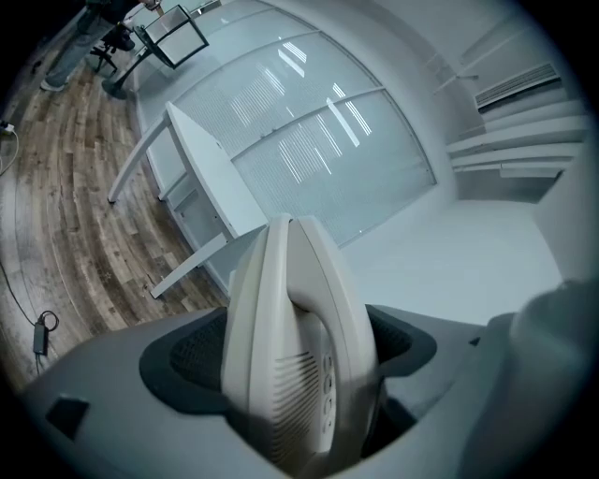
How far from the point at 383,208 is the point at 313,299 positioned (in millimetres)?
1286

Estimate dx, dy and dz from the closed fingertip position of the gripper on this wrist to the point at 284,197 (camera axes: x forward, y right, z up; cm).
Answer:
(96.2, -13.5, 37.6)

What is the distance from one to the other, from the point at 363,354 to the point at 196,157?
2.358 feet

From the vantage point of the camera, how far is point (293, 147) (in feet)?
3.27

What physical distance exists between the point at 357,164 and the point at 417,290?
4.128ft

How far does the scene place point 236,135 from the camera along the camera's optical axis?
939 mm

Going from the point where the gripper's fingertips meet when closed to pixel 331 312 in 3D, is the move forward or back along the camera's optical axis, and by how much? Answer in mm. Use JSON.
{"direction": "back", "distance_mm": 48}

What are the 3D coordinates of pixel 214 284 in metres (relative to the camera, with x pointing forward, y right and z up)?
(1.150, -0.786, -0.422)

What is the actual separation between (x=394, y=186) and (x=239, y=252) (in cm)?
146.7

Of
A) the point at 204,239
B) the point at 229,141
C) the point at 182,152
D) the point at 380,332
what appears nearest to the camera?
the point at 380,332

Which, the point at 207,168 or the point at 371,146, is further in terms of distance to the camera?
the point at 371,146

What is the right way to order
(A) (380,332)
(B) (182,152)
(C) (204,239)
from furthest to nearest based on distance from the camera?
1. (C) (204,239)
2. (B) (182,152)
3. (A) (380,332)

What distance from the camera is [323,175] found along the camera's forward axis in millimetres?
1045

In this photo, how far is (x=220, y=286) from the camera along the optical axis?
1186 millimetres

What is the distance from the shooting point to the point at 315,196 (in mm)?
1075

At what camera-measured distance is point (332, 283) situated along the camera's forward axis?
0.07 meters

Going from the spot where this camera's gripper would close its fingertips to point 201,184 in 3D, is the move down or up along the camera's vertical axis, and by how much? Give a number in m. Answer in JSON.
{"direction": "up", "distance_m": 0.260}

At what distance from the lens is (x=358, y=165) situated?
3.387 ft

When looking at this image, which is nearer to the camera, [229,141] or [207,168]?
[207,168]

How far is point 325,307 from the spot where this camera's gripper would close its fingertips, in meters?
0.05

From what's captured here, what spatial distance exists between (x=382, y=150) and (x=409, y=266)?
1.06m

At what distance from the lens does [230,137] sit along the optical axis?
942mm

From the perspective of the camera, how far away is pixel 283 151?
1002 mm

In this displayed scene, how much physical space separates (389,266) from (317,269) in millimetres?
1307

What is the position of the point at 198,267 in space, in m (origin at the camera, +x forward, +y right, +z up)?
(1.079, -0.895, -0.248)

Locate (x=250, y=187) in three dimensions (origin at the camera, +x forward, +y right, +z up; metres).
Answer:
(1.048, -0.396, 0.409)

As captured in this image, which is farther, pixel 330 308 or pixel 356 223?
pixel 356 223
